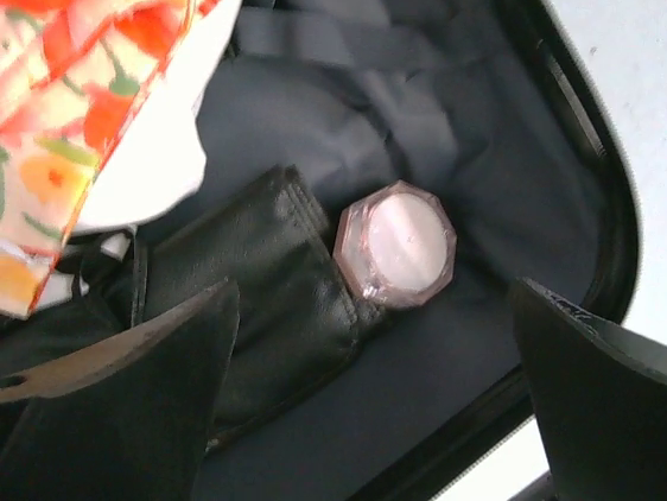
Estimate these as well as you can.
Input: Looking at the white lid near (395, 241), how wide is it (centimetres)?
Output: 6.8 cm
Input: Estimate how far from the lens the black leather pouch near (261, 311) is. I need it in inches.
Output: 9.9 in
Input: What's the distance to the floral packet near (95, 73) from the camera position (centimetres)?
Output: 17.0 cm
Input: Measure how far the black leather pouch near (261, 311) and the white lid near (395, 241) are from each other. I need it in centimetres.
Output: 8.3 cm
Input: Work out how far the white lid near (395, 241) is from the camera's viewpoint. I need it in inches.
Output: 9.8 in
